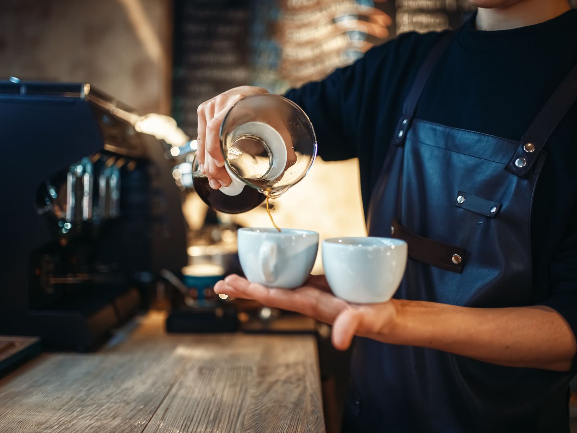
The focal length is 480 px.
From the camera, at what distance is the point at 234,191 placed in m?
0.93

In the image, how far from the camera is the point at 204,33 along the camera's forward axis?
2453 millimetres

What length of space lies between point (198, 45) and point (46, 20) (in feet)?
2.45

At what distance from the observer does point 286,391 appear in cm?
107

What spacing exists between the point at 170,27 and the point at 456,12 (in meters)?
1.44

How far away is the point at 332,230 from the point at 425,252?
4.97 ft

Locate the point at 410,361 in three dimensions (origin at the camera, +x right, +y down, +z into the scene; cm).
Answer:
(26, 31, 102)

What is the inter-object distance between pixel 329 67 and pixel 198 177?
5.44 feet

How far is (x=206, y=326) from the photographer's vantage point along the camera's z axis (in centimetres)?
150

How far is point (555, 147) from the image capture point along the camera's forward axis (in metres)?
0.90

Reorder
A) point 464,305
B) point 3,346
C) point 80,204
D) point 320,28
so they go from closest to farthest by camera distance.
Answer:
point 464,305, point 3,346, point 80,204, point 320,28

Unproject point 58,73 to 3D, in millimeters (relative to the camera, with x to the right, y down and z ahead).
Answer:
(-1152, -712, 2422)

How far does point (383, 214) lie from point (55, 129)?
85 cm

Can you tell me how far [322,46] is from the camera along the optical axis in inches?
96.2

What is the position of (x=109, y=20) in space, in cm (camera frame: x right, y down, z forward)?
(-89, -97, 240)

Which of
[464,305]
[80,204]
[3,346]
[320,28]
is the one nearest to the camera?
[464,305]

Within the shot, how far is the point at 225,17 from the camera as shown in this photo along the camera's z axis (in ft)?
8.04

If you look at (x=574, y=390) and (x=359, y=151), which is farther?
(x=574, y=390)

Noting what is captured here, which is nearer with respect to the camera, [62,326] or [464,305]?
[464,305]

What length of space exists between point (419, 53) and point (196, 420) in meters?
0.95

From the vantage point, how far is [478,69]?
40.3 inches

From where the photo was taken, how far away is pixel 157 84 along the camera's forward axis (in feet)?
7.92
